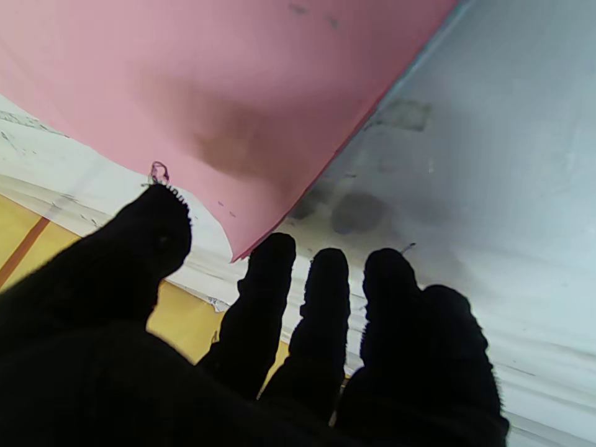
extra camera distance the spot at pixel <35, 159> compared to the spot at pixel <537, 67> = 6.4 inches
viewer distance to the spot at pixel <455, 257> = 5.3 inches
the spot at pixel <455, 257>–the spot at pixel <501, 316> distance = 1.9 inches
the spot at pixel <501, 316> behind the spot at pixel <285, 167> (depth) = 1.6 inches
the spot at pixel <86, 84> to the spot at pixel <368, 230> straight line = 5.0 inches
